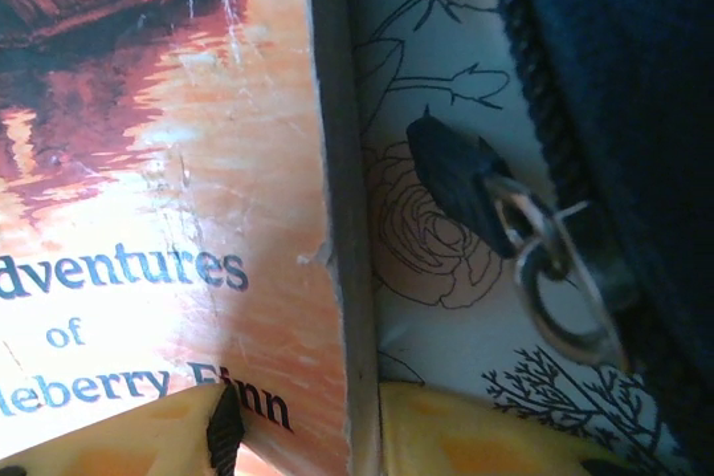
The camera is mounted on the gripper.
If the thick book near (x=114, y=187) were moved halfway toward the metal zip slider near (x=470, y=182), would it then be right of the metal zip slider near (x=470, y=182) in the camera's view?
No
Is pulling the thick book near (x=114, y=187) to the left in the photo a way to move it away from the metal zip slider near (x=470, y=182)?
Yes
